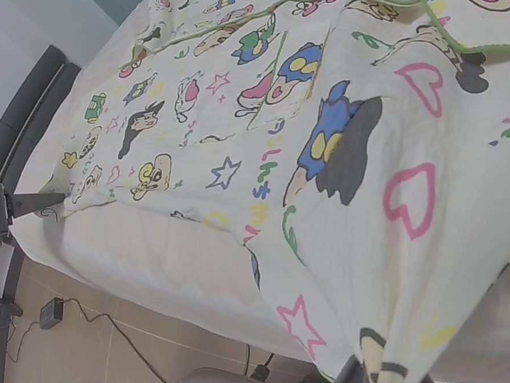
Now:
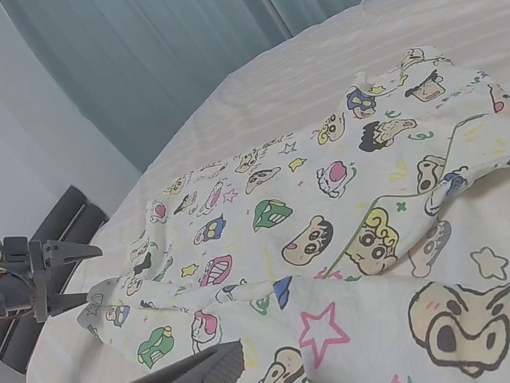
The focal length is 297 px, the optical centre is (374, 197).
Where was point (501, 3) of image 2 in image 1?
out of view
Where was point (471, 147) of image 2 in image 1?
out of view
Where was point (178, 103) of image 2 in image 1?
out of view
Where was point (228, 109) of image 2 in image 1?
out of view
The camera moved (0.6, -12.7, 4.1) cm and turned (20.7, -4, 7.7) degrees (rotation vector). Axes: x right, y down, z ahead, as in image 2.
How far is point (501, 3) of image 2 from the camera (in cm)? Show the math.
In image 1: out of view, so can't triangulate
Depth: about 43.2 cm
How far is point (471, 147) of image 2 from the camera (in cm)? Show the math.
In image 1: out of view, so can't triangulate
Depth: about 20.8 cm
